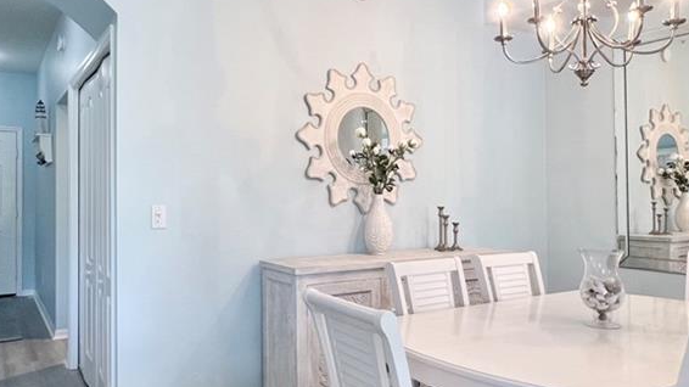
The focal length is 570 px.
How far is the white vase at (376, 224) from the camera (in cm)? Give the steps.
Opposite edges: (378, 194), (378, 254)
Real size ≈ 34.0 cm
Size in pixels = 254 − 194 = 60 px
Distance = focal length × real size ÷ size in pixels = 570 × 34.0 ÷ 60 = 323.0 cm
